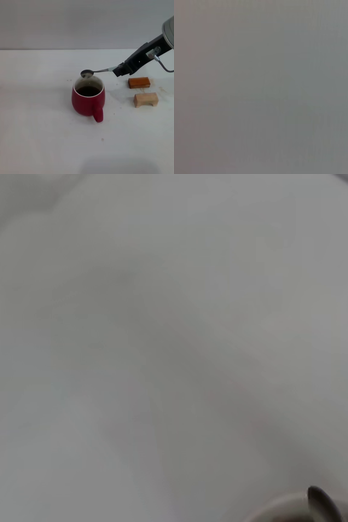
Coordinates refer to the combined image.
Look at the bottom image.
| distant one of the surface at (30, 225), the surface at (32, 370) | The surface at (30, 225). |
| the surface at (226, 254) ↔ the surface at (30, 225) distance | 15.1 centimeters. |
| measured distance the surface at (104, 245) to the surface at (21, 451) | 16.7 centimeters. |
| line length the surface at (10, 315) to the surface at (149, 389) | 11.9 centimeters. |
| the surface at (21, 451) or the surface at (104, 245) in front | The surface at (21, 451). |
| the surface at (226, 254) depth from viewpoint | 50.3 centimeters. |
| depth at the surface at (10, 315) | 50.1 centimeters. |
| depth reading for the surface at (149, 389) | 44.7 centimeters. |
